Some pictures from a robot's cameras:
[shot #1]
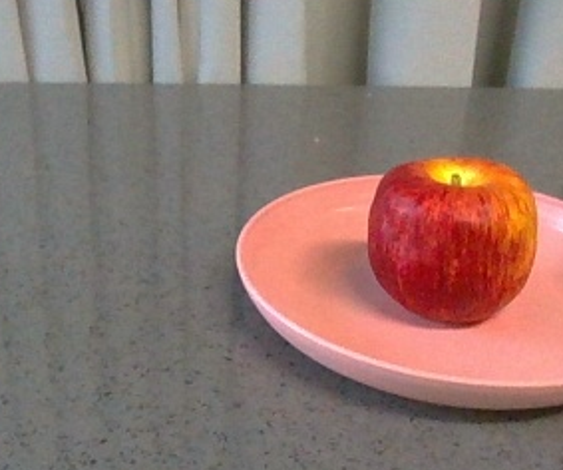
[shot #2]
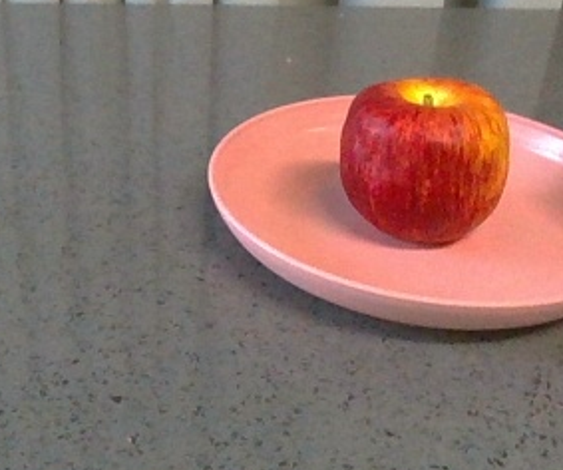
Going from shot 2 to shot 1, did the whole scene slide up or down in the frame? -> down
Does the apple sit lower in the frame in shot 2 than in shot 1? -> no
